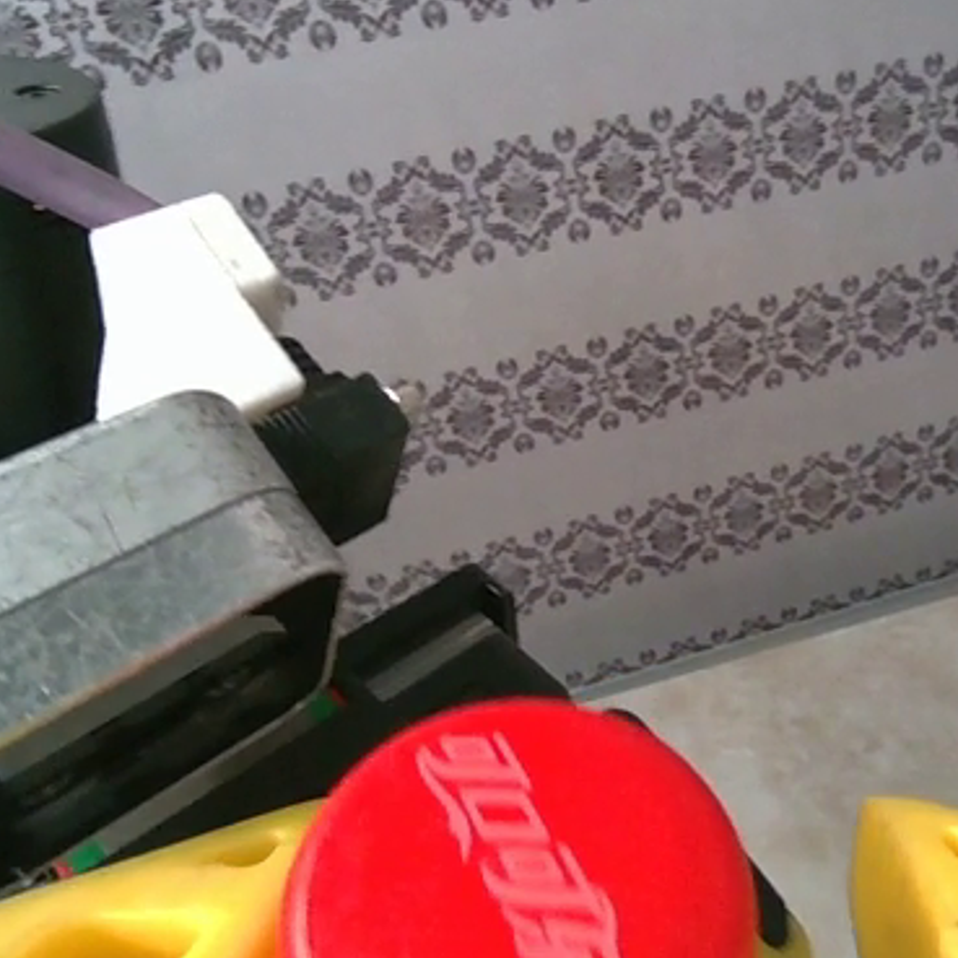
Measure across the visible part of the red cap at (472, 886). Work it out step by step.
Real size: about 2.9 cm
Edge pixels: (284, 886), (751, 886)
Size in the image = 751 - 284 = 467 px
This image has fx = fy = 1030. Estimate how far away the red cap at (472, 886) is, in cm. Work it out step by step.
Distance = focal length * real size / size in the image = 1030 * 2.9 / 467 = 6.4 cm
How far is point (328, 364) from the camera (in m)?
0.613
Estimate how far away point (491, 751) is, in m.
0.069
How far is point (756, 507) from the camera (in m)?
0.757
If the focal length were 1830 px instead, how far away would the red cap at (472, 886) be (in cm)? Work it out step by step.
Distance = focal length * real size / size in the image = 1830 * 2.9 / 467 = 11.4 cm
